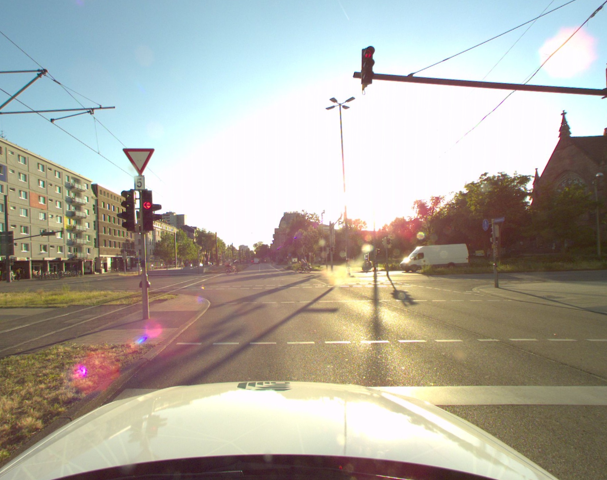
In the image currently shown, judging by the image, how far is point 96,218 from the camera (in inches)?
2711

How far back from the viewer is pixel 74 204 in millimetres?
60520

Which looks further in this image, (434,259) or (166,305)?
(434,259)

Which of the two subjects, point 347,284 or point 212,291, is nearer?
point 212,291

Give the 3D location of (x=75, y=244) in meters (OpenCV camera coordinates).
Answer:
(-46.99, 0.74, 60.24)

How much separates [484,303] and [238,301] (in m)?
8.51

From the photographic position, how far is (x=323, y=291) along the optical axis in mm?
15615

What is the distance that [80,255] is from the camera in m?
59.8

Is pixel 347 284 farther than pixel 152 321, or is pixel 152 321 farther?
pixel 347 284

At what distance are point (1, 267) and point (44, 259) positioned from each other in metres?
8.38

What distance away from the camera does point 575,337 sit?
6787 millimetres

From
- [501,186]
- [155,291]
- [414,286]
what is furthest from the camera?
[501,186]

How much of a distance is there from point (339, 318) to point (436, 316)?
2535 mm

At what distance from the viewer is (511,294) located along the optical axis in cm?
1456

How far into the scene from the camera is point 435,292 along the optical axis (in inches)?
616

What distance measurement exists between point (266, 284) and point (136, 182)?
13.0m

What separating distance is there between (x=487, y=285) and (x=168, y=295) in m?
17.1

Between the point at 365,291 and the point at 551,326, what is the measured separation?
25.4ft

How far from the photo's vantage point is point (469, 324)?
7861 mm

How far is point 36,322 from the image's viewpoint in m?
8.15

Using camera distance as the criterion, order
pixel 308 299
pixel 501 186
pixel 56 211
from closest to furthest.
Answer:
pixel 308 299
pixel 501 186
pixel 56 211

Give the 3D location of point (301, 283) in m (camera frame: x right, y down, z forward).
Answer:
(-0.32, 2.81, 20.98)

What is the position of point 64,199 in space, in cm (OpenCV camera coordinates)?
(-4657, -783, 5703)
